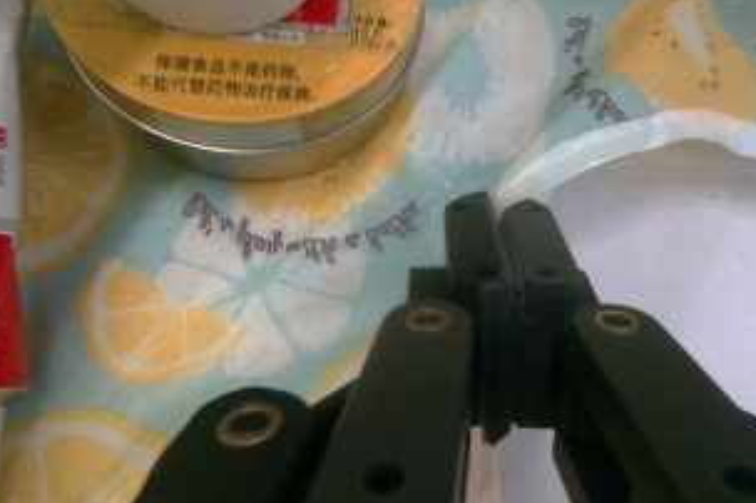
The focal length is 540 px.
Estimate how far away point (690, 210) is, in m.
0.130
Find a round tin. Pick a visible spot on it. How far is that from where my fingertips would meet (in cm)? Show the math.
Where the fingertips would meet: at (478, 267), depth ≈ 10.8 cm
Round tin: at (259, 103), depth ≈ 9.6 cm
Forward = object depth − fingertip depth = 9.6 − 10.8 = -1.2 cm
Right of the fingertips ≈ -4.0 cm
Down from the fingertips ≈ -2.9 cm
Total distance = √(forward² + right² + down²) = √((-1.2)² + (-4.0)² + (-2.9)²) = 5.1 cm
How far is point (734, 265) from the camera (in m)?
0.129
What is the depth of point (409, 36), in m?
0.105
